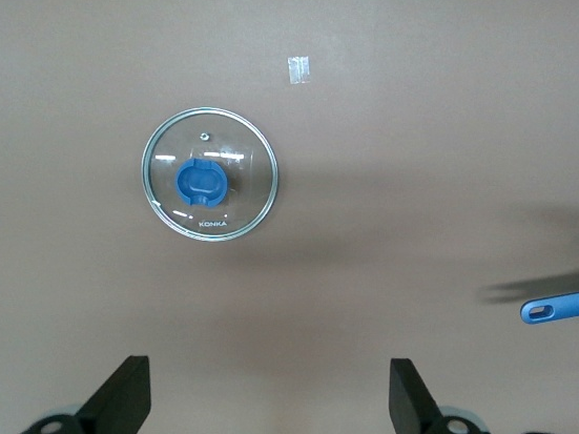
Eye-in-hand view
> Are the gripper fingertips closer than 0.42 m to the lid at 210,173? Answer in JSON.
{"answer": true}
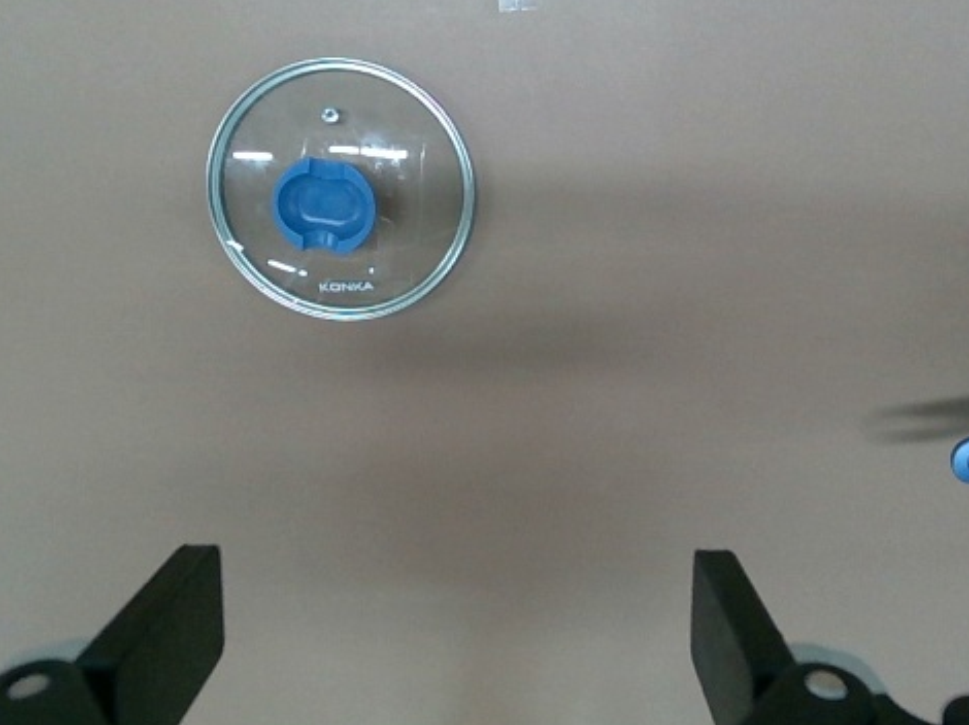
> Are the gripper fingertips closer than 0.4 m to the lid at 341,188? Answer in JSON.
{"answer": true}
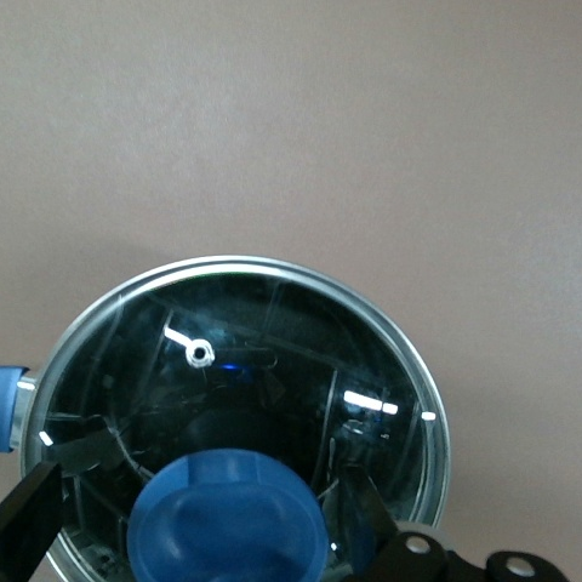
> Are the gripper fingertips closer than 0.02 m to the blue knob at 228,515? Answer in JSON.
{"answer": false}
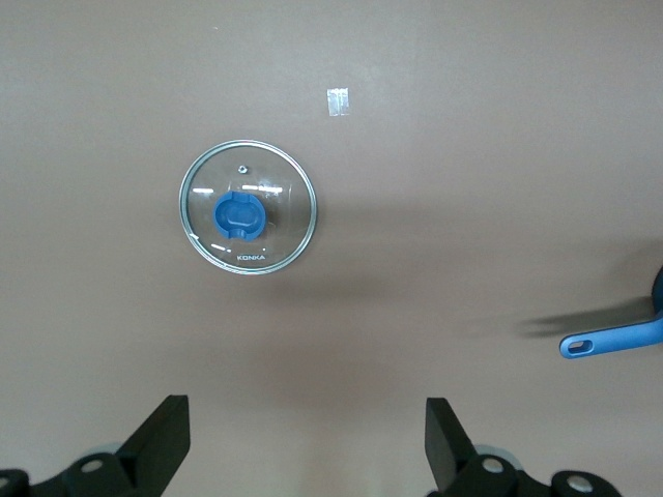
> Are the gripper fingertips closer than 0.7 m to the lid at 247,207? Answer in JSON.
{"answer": true}
